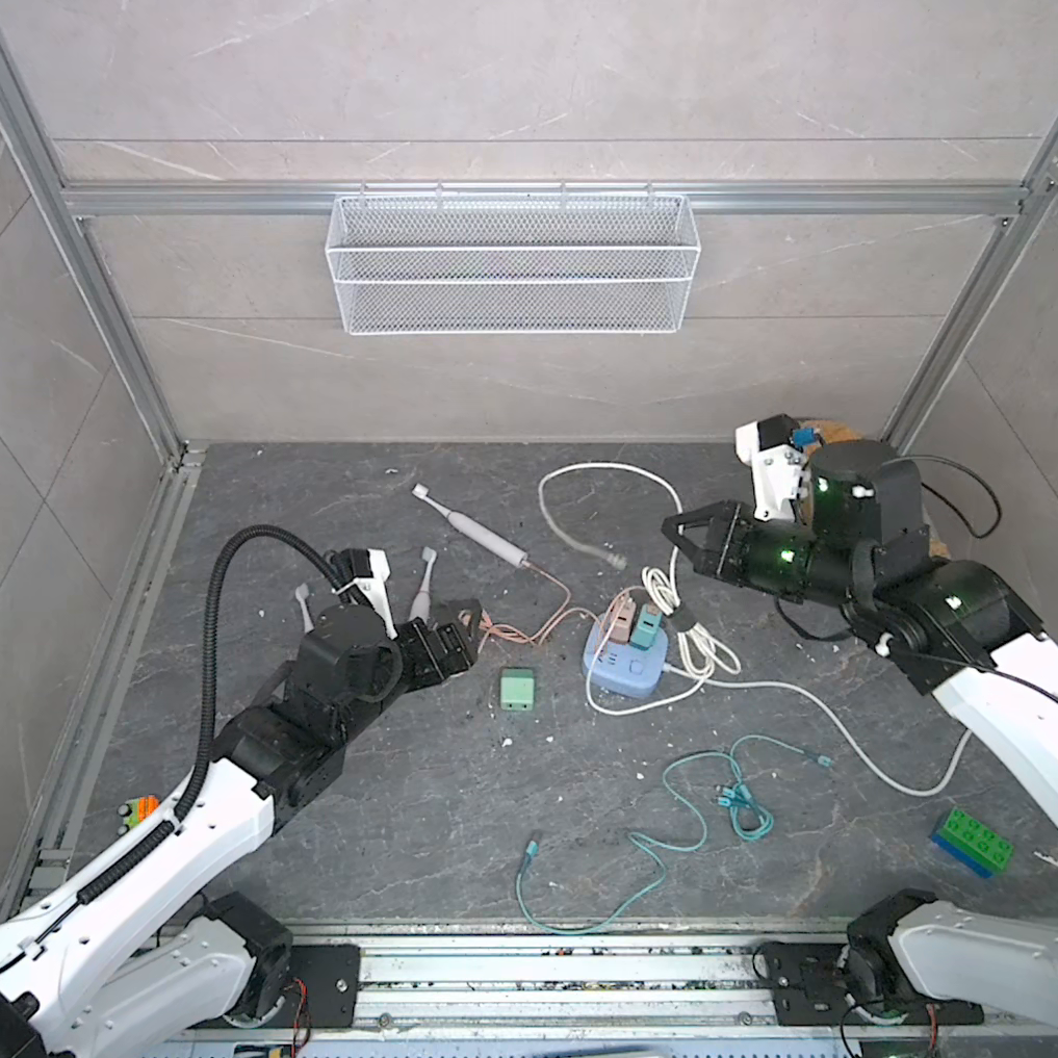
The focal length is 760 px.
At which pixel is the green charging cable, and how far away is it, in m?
(792, 745), 0.913 m
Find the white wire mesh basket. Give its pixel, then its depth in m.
(561, 275), 0.900 m
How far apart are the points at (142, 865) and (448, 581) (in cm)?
61.9
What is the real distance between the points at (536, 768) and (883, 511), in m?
0.55
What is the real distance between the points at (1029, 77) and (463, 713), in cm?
97.9
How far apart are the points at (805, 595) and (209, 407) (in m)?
0.97
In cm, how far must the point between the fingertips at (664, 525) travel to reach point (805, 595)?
15.8
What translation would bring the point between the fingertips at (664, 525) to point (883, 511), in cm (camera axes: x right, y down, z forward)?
10.0, -1.4, -20.7
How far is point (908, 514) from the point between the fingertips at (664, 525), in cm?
23.1
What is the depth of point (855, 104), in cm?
86.9
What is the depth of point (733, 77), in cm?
84.3
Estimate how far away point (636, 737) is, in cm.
92.2
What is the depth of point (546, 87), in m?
0.85
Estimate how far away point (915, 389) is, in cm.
116.8
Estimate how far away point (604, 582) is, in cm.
106.5
